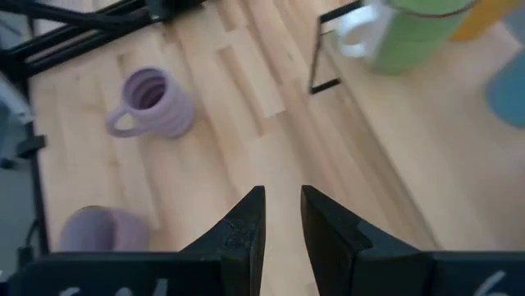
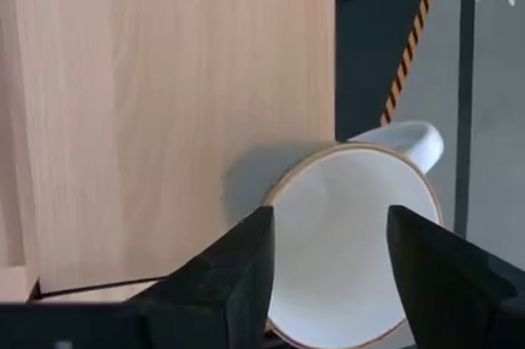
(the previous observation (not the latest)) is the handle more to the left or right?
right
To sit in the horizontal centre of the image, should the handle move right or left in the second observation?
left
